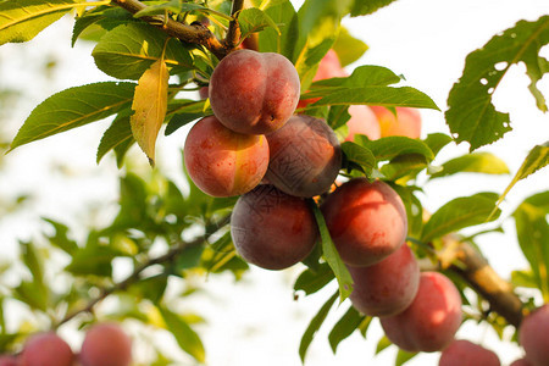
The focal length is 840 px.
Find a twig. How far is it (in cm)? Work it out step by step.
Pixel: (132, 278)
Edges: (53, 327), (204, 237)
Span in the image = sqrt((204 - 53)^2 + (327 - 237)^2) = 176 px
True span ≈ 15.0 cm
Depth = focal length * true span / span in the image = 840 * 15.0 / 176 = 71.6 cm
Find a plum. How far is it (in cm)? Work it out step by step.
Pixel: (254, 92)
Edges: (210, 95), (299, 87)
Span in the image = sqrt((299 - 210)^2 + (95 - 87)^2) = 89 px
True span ≈ 4.5 cm
Depth = focal length * true span / span in the image = 840 * 4.5 / 89 = 42.5 cm
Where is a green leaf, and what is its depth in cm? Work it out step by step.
Pixel: (377, 96)
Edges: (305, 95), (433, 101)
Span in the image = sqrt((433 - 305)^2 + (101 - 95)^2) = 128 px
True span ≈ 7.0 cm
Depth = focal length * true span / span in the image = 840 * 7.0 / 128 = 45.9 cm
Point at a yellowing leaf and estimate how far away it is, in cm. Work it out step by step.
Pixel: (150, 107)
Edges: (149, 161), (157, 60)
Span in the image = sqrt((157 - 149)^2 + (161 - 60)^2) = 101 px
True span ≈ 5.2 cm
Depth = focal length * true span / span in the image = 840 * 5.2 / 101 = 43.2 cm
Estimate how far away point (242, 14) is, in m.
0.42
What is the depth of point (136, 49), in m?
0.43
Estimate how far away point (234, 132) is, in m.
0.44
